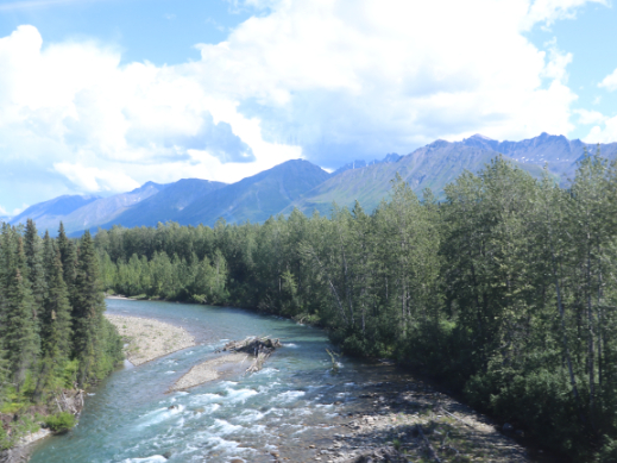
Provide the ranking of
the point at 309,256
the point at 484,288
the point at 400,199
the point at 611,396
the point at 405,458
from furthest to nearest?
the point at 309,256
the point at 400,199
the point at 484,288
the point at 405,458
the point at 611,396

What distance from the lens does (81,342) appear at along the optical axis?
40919 millimetres

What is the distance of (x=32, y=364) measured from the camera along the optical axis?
111ft

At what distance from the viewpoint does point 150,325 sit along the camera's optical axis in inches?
2819

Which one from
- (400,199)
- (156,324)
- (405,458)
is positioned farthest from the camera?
(156,324)

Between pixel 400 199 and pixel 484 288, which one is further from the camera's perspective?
pixel 400 199

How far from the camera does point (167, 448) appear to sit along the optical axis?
2658 cm

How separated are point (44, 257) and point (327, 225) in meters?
47.9

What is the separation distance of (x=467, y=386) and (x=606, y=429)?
39.0 ft

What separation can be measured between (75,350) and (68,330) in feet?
11.1

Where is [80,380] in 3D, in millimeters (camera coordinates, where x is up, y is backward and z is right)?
(-14029, -39806, -21386)

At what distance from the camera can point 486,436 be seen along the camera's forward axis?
25.0 metres

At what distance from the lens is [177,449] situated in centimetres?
2633

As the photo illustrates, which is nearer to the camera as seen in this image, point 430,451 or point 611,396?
point 611,396

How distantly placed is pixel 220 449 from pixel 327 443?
6670 millimetres

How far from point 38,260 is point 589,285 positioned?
70146 mm

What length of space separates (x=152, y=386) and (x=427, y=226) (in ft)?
108

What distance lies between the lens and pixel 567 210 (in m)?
22.4

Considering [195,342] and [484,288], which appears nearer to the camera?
[484,288]

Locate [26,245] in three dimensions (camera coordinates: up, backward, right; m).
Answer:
(-2.49, -71.88, -47.00)

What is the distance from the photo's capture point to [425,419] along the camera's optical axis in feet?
91.0

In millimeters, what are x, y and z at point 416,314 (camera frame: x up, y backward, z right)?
(-8931, -43821, 11637)

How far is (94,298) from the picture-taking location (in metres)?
42.6
